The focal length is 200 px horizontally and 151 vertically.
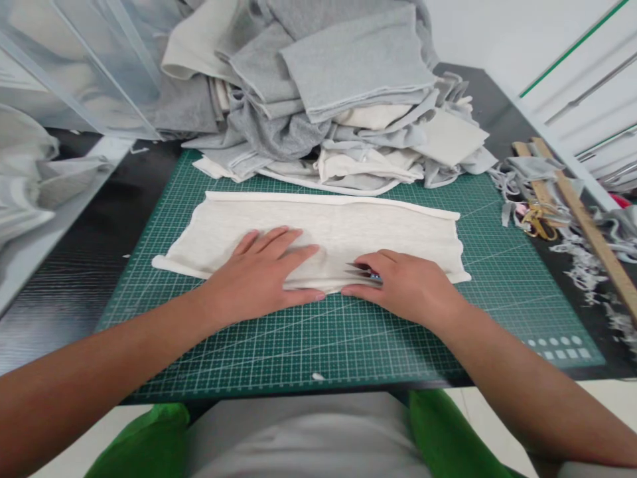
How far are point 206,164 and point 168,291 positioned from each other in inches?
10.55

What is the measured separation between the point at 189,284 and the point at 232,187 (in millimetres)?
202

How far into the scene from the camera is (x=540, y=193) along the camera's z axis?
0.405 m

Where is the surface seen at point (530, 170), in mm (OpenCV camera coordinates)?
(451, -193, 411)

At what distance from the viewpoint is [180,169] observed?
1.124ft

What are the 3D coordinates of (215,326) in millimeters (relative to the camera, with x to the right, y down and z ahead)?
(-94, 106, 192)

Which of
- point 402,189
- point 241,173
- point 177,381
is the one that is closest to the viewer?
point 177,381

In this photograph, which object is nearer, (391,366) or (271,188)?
(391,366)

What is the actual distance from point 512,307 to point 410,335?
0.557ft

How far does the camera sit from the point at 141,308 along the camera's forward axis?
0.784ft

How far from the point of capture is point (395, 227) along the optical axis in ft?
1.058

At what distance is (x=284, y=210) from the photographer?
31.7 cm

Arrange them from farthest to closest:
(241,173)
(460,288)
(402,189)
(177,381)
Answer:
1. (402,189)
2. (241,173)
3. (460,288)
4. (177,381)

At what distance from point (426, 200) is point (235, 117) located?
0.354 metres

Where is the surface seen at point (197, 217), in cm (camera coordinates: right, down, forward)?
(-16.9, -4.0, 29.2)

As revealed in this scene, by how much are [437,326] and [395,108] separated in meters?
0.386

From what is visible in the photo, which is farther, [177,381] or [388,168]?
[388,168]

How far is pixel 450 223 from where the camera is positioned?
13.36 inches

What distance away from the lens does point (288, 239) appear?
0.900ft

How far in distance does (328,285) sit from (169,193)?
30.0cm

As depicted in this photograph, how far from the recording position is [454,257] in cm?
30.7

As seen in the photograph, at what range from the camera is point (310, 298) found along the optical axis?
24.2cm
